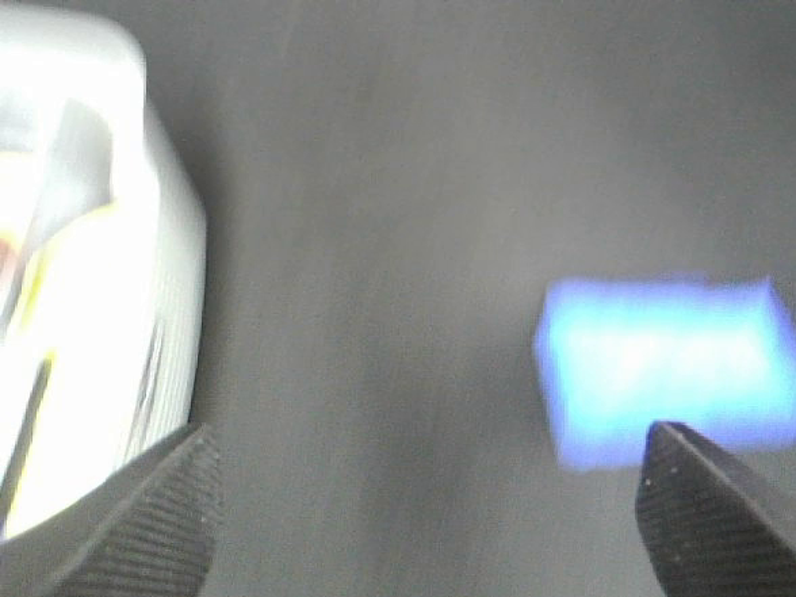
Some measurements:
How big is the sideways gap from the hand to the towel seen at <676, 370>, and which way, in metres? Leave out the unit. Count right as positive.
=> +0.192
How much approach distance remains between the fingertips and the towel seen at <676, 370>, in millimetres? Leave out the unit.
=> 354
